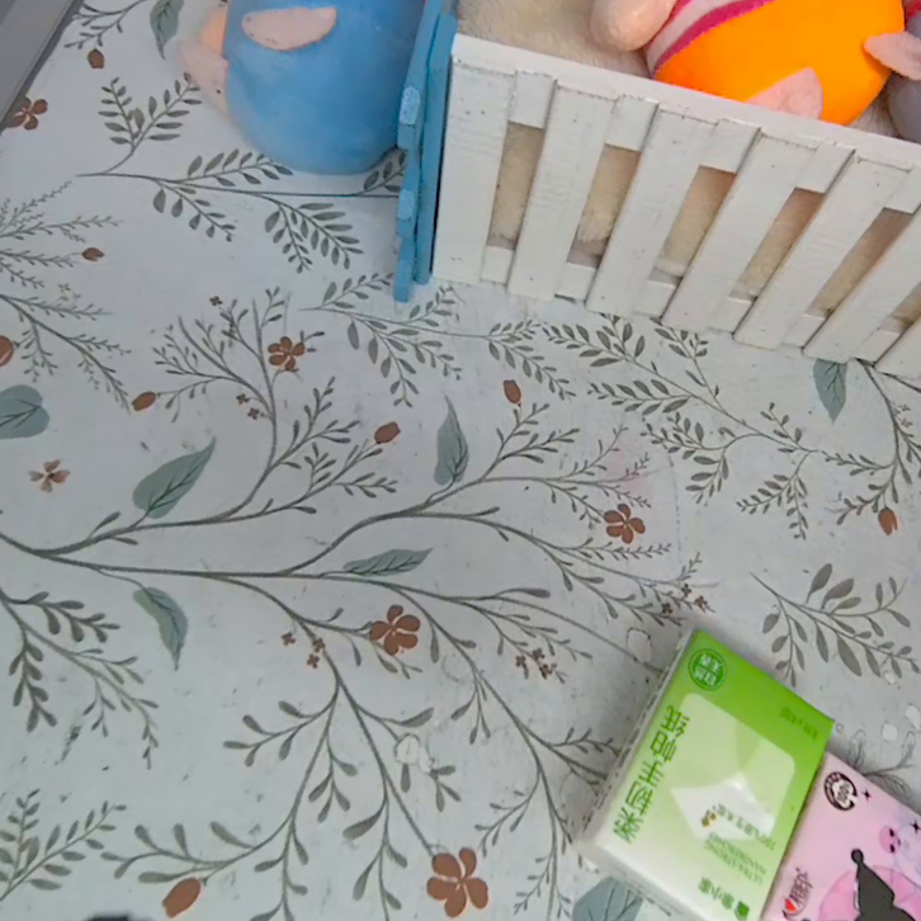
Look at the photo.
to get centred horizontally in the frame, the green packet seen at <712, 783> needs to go left.
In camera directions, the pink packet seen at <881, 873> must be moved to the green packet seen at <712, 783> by 5 cm to the left, 2 cm up and 0 cm forward.
